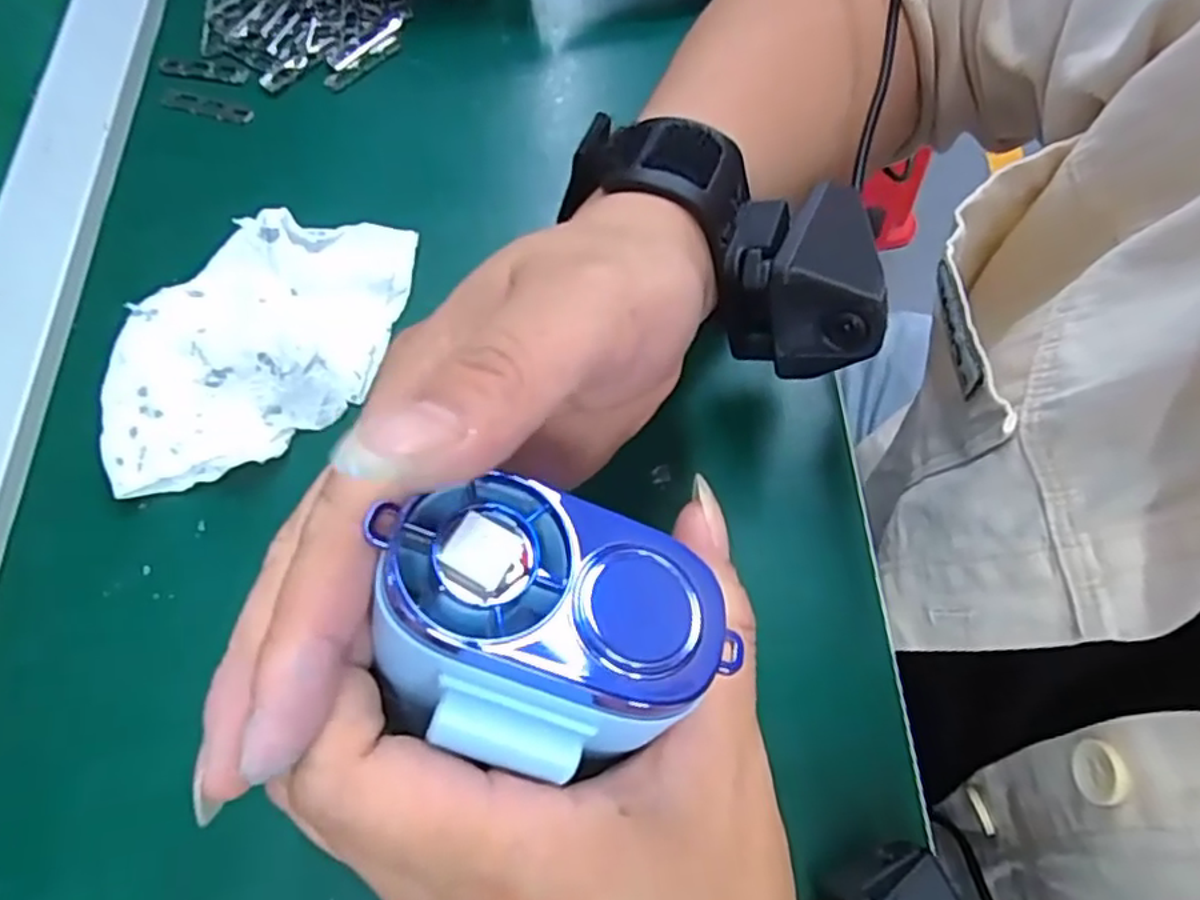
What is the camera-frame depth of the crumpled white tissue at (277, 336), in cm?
28.2
